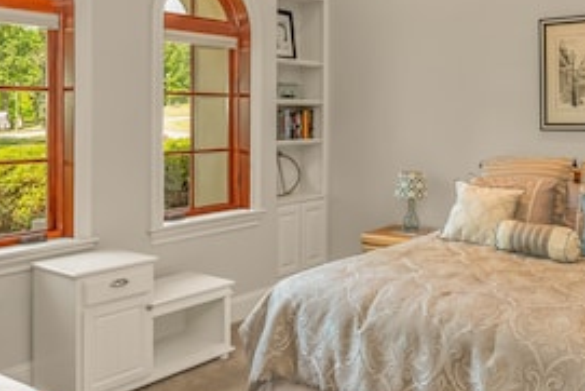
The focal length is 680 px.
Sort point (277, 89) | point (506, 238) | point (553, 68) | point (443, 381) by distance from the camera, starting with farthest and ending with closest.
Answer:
1. point (277, 89)
2. point (553, 68)
3. point (506, 238)
4. point (443, 381)

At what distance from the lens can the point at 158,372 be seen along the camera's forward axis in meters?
3.79

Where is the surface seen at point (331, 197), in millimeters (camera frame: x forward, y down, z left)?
(5455, 8, -328)

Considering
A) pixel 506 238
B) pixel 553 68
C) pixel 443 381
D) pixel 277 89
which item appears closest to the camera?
pixel 443 381

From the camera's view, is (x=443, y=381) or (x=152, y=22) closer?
(x=443, y=381)

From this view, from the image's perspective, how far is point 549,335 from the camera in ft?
7.37

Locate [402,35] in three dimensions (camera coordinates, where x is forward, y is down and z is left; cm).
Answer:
(485, -117, -81)

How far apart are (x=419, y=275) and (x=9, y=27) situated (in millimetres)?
2457

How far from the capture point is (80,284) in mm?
3445

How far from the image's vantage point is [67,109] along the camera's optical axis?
12.9ft

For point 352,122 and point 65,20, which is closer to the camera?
point 65,20

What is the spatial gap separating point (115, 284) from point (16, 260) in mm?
519

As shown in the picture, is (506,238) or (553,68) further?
(553,68)

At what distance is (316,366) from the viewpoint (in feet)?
9.41

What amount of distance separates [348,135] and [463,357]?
3.04m

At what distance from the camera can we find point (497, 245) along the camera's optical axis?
11.2 feet

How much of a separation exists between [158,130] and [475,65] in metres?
2.09

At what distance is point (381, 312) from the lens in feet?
8.81

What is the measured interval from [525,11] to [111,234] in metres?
2.85

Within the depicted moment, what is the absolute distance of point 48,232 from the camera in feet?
13.2

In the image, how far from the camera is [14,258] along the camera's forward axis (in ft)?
12.1

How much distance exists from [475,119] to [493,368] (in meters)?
2.52

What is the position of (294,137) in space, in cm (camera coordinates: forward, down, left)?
(529, -46, -4)
